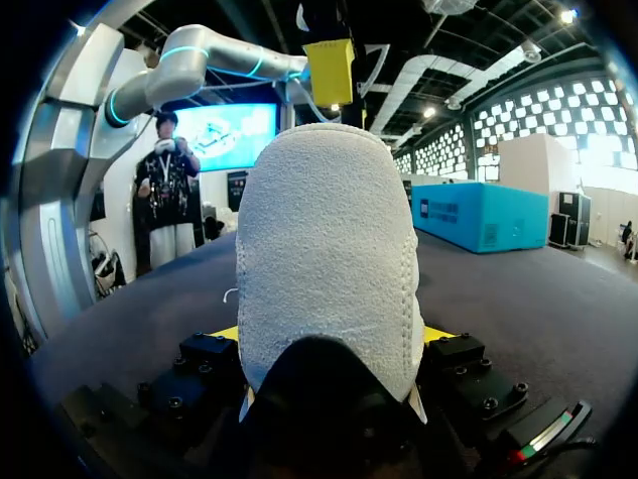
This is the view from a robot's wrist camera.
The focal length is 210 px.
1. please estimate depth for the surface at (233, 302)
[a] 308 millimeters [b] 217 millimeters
b
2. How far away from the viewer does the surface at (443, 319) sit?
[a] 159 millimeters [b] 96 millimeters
a
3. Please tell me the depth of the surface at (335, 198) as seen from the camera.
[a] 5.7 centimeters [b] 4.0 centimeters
a
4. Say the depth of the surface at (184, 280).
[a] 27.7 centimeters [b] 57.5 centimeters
a
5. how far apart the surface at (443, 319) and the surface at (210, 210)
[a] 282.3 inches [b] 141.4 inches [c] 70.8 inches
b
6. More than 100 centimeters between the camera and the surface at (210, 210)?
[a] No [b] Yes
b
